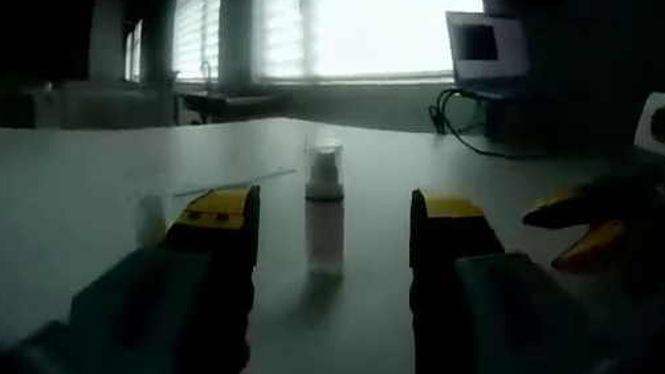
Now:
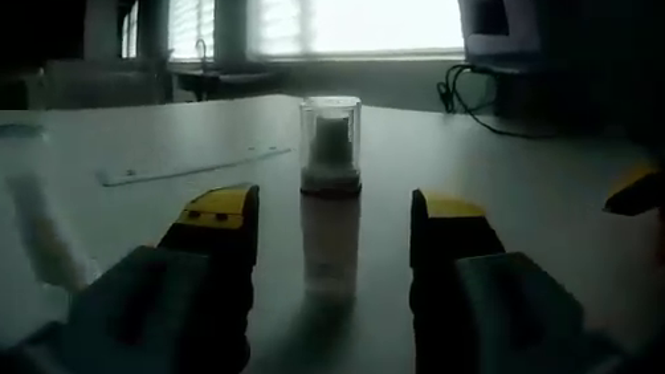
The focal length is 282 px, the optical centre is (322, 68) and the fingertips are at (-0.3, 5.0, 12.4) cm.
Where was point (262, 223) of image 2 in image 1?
[263, 226]
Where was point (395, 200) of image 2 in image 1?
[382, 211]
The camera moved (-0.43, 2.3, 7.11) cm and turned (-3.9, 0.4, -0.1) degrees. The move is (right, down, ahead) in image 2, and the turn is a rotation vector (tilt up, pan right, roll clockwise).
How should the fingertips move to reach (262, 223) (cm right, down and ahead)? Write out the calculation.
Same point in image 1: (263, 226)
Lens distortion: too large to triangulate
Depth by eye: about 21.8 cm
Right of the camera: about -5.2 cm
Down from the camera: about 13.7 cm
Offset = (right, down, depth) - fingertips = (-5.2, 13.7, 21.8) - (-0.3, 5.0, 12.4) = (-4.9, 8.7, 9.4) cm
Between the fingers? no
